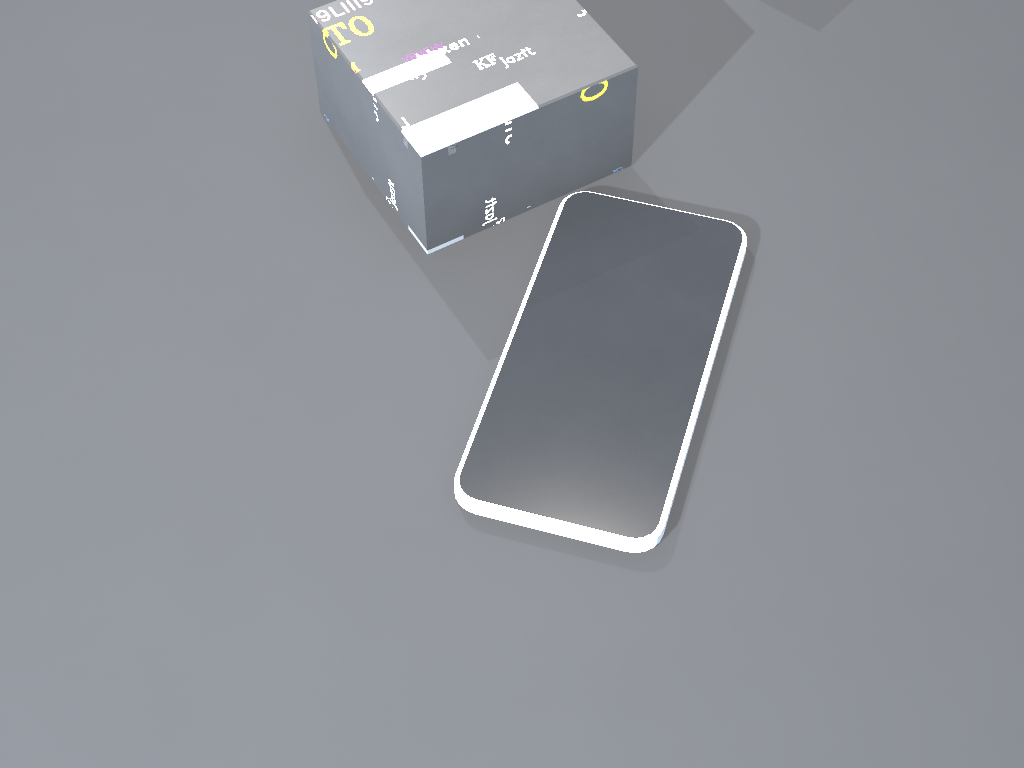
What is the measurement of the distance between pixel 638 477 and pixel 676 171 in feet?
0.53

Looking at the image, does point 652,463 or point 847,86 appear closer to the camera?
point 652,463

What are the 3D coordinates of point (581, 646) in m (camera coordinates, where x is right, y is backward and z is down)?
(0.023, -0.582, 0.088)

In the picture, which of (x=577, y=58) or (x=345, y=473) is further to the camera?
(x=577, y=58)

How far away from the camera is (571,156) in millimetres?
692

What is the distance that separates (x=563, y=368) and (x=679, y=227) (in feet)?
0.28

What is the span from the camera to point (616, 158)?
70.8cm

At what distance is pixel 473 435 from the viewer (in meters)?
0.62

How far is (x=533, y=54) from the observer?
677 millimetres

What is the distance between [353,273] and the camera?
0.68m

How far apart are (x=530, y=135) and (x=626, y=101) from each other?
4.4 cm

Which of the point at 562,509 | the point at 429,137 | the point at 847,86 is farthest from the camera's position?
the point at 847,86

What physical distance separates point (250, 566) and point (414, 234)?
0.529 ft

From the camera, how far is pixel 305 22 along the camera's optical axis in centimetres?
77.3

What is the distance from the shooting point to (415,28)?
68.7 cm

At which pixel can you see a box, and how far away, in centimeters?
(473, 104), 66.1 centimeters

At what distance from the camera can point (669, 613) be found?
58.9 centimetres

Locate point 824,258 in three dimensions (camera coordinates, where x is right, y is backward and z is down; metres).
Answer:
(0.124, -0.686, -0.050)
